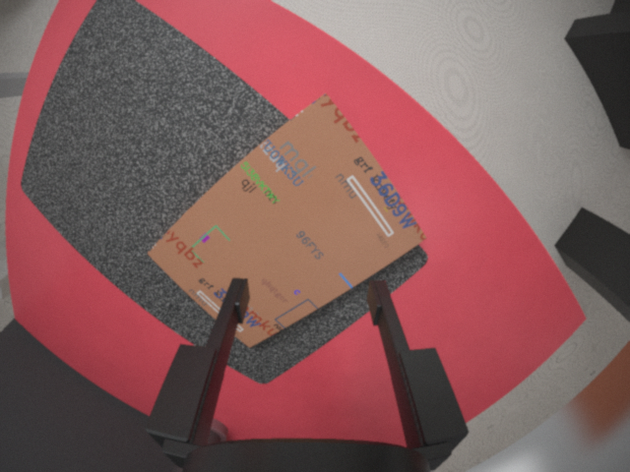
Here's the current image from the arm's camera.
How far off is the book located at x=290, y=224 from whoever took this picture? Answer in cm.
~23.9 cm

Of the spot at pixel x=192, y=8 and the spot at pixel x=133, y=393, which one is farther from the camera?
The spot at pixel x=133, y=393

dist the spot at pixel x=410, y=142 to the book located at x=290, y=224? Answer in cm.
~12.5 cm

